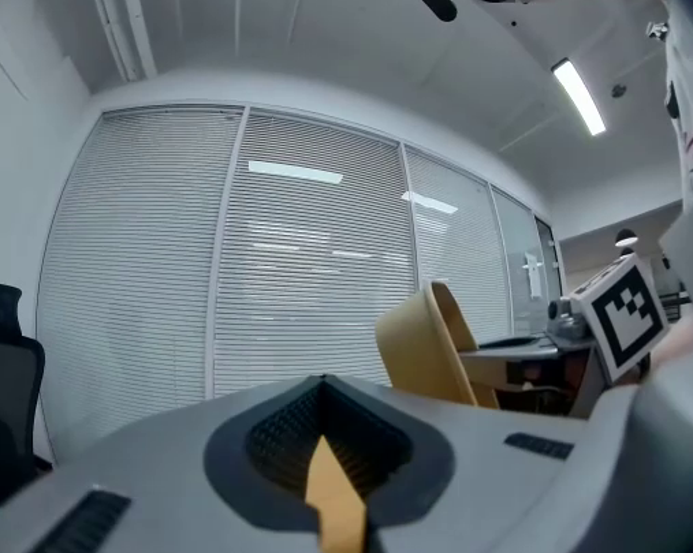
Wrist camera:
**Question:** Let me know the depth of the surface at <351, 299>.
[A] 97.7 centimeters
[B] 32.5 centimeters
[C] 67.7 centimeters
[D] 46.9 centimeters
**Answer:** A

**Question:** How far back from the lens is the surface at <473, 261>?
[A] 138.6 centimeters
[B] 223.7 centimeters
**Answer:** A

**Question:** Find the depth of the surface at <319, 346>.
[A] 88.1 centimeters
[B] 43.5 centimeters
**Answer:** A

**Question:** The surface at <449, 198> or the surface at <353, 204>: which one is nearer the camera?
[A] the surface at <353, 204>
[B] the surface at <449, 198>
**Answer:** A

